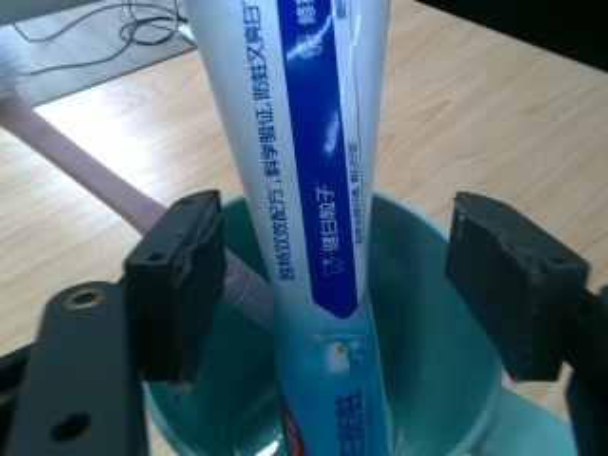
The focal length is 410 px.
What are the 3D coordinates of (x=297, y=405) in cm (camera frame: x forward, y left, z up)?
(10.7, 0.2, -4.6)

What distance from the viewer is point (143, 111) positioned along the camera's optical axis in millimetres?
330

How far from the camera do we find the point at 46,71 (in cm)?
147.9

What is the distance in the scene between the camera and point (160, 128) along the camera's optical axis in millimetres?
315

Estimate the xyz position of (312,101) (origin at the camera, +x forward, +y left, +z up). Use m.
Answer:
(0.083, -0.002, 0.025)

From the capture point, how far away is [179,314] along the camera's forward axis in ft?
0.23

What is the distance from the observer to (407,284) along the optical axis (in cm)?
13.4

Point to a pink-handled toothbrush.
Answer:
[80,162]

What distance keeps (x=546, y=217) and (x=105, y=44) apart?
5.850 ft

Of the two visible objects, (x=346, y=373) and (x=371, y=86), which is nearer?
(x=371, y=86)

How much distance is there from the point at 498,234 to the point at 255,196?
0.05 metres

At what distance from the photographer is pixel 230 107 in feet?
0.28

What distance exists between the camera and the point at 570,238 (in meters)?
0.24

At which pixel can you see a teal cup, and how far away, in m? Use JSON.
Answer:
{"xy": [439, 379], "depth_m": 0.126}

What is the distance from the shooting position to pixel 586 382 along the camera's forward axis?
66 mm

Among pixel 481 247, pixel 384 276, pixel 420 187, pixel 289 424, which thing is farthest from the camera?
pixel 420 187

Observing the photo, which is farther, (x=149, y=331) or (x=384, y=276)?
(x=384, y=276)

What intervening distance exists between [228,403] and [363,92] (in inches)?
4.94

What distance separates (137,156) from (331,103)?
0.801ft
